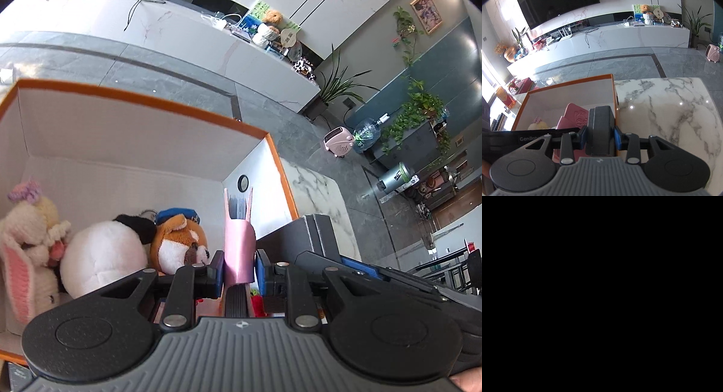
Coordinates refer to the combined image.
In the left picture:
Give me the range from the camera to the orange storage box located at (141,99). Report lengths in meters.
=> Approximately 0.181 m.
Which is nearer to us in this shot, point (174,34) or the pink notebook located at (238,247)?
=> The pink notebook located at (238,247).
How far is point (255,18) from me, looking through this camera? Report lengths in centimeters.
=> Approximately 119.3 cm.
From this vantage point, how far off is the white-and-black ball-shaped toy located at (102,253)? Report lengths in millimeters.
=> Approximately 143 mm.
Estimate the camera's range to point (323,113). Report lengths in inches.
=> Approximately 83.4 in.
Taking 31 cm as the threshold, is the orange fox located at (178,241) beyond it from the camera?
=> Nope.
